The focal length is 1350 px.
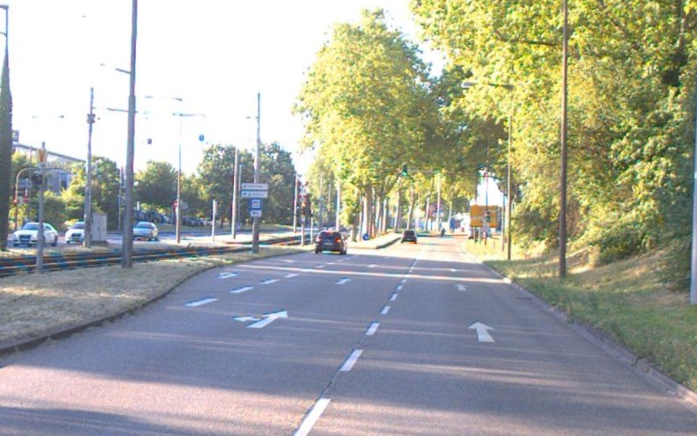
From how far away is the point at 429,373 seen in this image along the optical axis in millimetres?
16027

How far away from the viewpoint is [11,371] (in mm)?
13718

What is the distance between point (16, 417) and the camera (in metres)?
10.5

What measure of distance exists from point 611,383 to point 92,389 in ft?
20.4

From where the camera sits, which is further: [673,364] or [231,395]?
[673,364]

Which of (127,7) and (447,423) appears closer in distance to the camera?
(447,423)

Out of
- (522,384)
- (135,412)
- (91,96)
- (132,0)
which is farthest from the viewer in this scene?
(91,96)

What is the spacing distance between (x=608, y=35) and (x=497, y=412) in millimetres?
43700

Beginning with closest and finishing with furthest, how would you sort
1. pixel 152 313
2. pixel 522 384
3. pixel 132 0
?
pixel 522 384 < pixel 152 313 < pixel 132 0

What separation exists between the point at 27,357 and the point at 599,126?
36888 mm

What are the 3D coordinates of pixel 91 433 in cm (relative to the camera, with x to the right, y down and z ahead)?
(-191, 153, 998)

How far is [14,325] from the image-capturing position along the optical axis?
57.9ft

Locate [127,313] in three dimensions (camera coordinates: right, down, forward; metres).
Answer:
(-3.83, 1.56, 23.16)

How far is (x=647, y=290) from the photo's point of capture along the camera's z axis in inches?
1329

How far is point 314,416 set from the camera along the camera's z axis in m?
11.6

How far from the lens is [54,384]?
1277cm

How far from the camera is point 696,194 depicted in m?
28.2

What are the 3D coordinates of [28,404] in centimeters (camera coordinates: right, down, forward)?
(-270, 150, 1128)

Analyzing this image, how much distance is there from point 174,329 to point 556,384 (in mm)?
7050

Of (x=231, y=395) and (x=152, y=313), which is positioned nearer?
(x=231, y=395)

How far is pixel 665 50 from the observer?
4914 centimetres

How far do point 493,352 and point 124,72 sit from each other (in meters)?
23.0

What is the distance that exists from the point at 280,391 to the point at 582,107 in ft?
129
